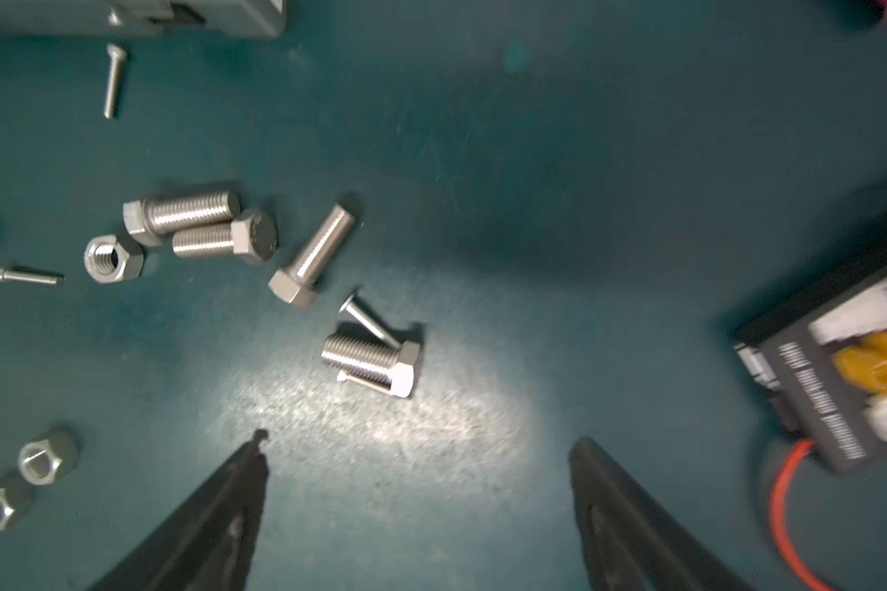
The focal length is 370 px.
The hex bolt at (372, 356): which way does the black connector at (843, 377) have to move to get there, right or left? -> left
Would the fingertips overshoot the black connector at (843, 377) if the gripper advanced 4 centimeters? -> no
